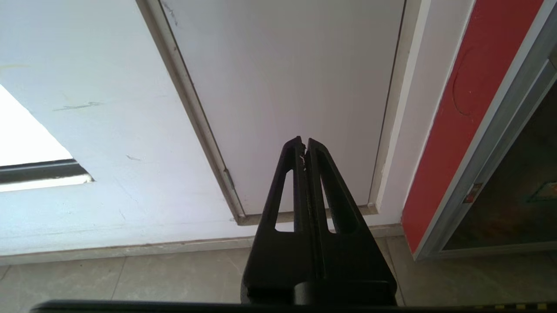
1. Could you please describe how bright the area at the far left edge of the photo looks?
Very bright and overexposed
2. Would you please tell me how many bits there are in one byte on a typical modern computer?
Eight bits
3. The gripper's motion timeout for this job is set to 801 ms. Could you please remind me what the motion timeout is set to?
801 ms
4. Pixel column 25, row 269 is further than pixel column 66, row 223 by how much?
0.202 metres
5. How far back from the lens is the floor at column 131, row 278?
1.259 metres
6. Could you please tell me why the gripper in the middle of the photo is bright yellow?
The gripper in the middle is actually black, not bright yellow.
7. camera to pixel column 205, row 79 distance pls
0.721 metres
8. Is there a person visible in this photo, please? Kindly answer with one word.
No
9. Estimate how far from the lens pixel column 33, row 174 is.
0.984 metres
